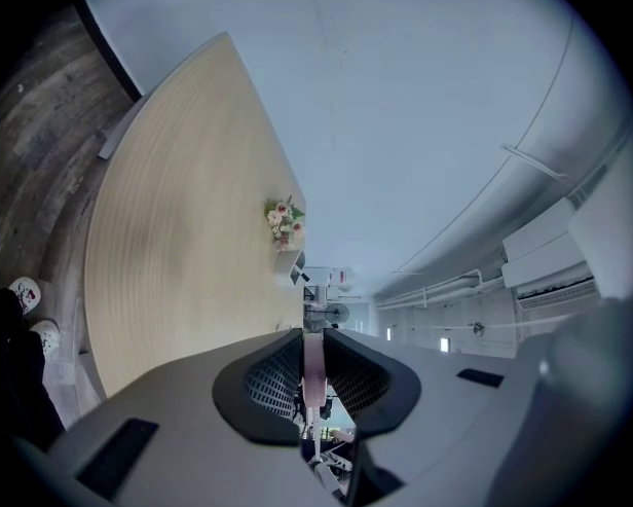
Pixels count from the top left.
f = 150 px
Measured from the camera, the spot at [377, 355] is six centimetres away.
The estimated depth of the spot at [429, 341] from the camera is three hundred thirty-two centimetres.
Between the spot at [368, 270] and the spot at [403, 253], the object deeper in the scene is the spot at [368, 270].
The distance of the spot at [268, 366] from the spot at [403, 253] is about two hundred thirty-four centimetres.
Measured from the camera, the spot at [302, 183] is ninety-nine centimetres away.
